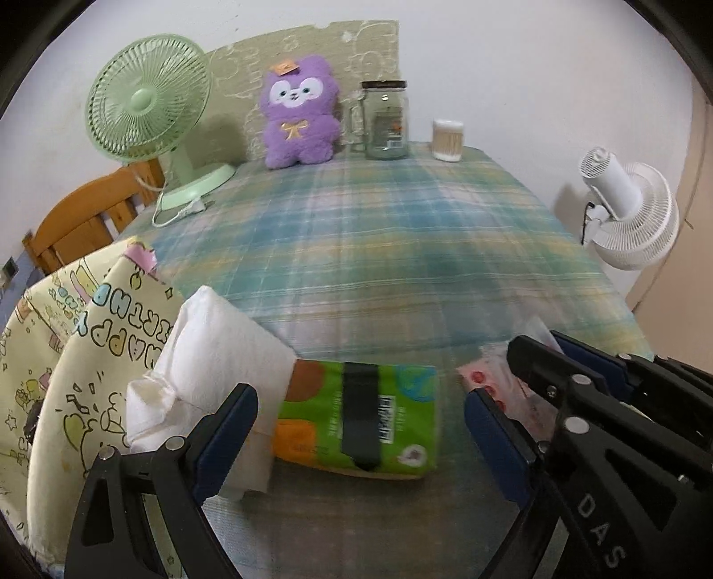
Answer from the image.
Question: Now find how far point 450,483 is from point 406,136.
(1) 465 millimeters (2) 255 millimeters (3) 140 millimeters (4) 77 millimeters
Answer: 1

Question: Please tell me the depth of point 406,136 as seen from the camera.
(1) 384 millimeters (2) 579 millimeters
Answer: 1

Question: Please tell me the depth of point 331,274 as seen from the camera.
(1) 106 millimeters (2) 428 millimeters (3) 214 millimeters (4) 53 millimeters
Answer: 3

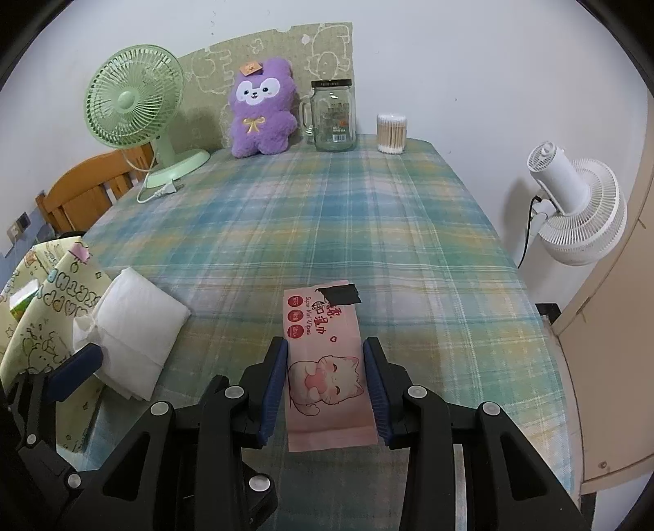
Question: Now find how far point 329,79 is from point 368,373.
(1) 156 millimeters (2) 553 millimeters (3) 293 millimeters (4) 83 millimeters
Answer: 2

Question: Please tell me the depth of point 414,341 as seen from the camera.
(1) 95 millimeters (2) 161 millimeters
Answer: 2

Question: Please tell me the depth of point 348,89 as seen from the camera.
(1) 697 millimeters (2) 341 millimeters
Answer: 2

